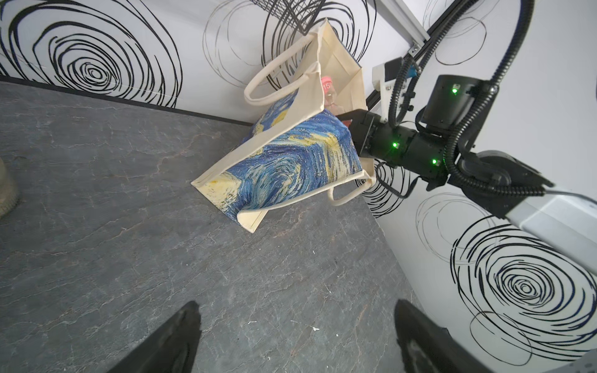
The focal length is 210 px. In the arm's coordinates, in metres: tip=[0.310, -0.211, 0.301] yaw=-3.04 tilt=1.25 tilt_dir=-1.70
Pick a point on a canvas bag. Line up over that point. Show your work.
Canvas bag: at (297, 127)
Going straight down, the gripper lands at: (174, 354)
Gap right in the picture ≈ 0.039 m
Gap up in the picture ≈ 0.225 m
Picture right, in the arm's axes = (cos(yaw), sin(yaw)) = (cos(-3.04), sin(-3.04)) = (-0.995, -0.101)
Picture up, in the arm's axes = (-sin(yaw), cos(yaw)) = (0.101, -0.995)
Move = gap right · picture right + gap up · picture up = 0.039 · (-0.995, -0.101) + 0.225 · (0.101, -0.995) = (-0.016, -0.228) m
Goal = tip + move = (0.310, -0.211) + (-0.016, -0.228) = (0.294, -0.439) m
Distance to move = √((-0.016)² + (-0.228)²) = 0.229 m
Already lined up (within 0.02 m)? 0.229 ≥ 0.02, so no
